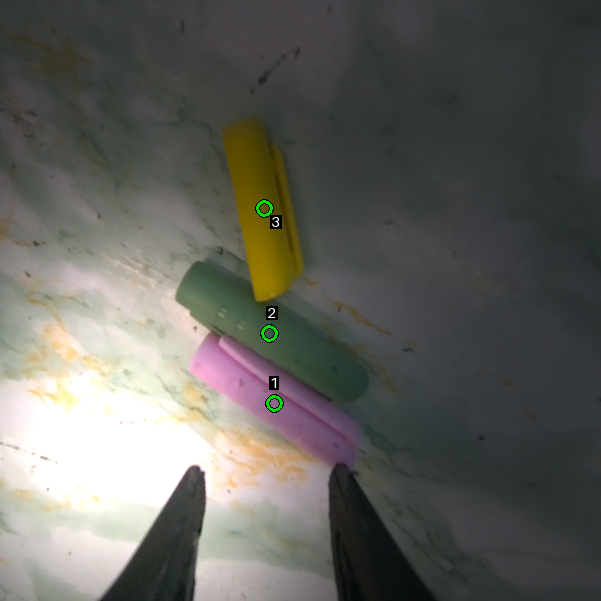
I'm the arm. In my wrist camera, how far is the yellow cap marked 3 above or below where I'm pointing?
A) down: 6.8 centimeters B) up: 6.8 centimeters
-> B) up: 6.8 centimeters
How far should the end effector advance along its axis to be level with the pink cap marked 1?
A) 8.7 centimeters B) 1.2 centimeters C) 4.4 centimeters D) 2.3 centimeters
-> B) 1.2 centimeters
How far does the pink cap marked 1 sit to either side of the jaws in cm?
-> right: 0.4 centimeters
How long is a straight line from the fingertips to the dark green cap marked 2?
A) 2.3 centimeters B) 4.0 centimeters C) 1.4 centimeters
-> B) 4.0 centimeters
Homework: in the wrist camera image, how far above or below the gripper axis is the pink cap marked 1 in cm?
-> up: 1.6 centimeters
